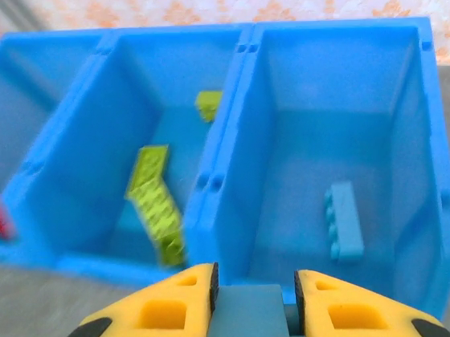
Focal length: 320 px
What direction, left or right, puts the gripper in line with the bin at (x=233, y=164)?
Left, no doubt.
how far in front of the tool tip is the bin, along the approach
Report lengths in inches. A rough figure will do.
About 5 in.
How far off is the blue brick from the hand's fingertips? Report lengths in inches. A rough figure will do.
1 in in a straight line.
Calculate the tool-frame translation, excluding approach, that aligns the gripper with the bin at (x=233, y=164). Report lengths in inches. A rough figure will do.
It's 1 in left and 1 in down.
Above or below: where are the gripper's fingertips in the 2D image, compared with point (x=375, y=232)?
The gripper's fingertips appear below point (x=375, y=232) in the 2D image.
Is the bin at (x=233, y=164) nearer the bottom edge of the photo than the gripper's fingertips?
No.
